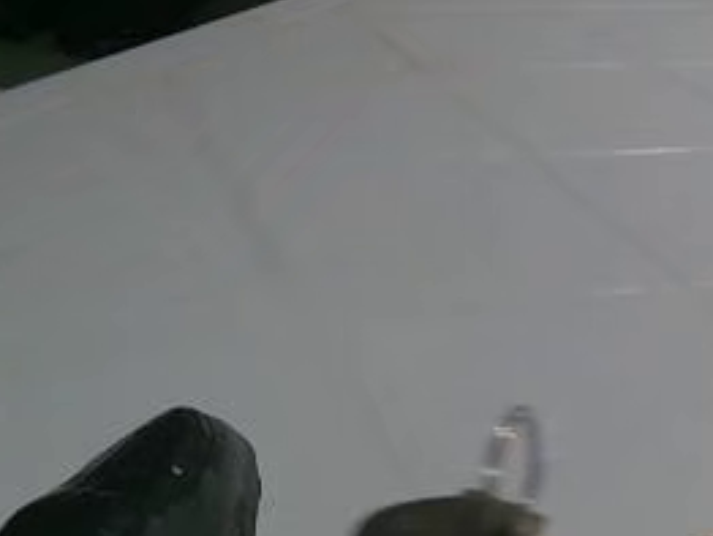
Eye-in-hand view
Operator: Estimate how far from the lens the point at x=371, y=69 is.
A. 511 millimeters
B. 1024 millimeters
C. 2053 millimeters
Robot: A
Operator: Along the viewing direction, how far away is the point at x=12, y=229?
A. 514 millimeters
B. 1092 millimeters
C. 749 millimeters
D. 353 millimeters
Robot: D
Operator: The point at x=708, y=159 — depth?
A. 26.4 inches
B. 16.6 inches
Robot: B
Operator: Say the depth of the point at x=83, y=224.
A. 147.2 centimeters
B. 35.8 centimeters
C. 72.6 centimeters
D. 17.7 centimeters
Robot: B
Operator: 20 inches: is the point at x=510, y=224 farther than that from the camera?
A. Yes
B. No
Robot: B
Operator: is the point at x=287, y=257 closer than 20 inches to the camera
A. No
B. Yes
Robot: B
